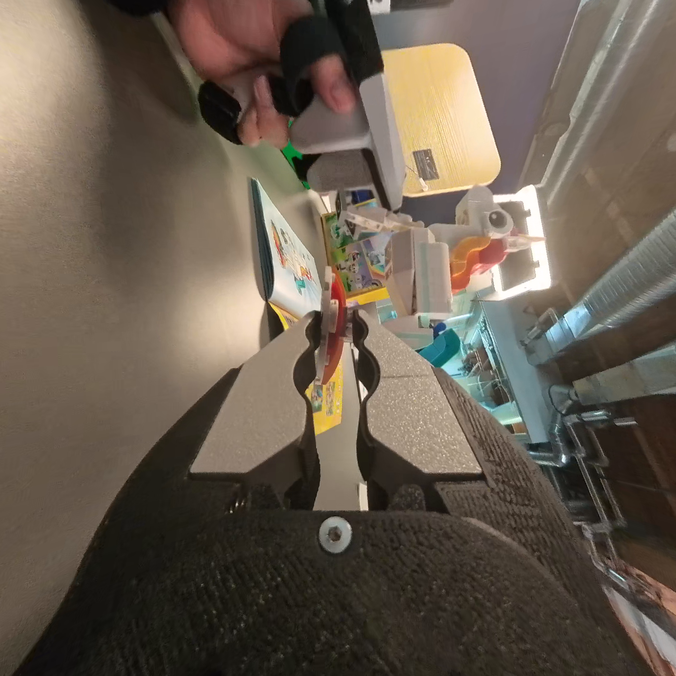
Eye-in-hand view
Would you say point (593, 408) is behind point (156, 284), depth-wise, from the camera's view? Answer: yes
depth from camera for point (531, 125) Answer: 1.6 meters
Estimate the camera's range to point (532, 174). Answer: 1.8 meters
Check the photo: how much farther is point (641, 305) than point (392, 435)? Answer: 2.3 meters
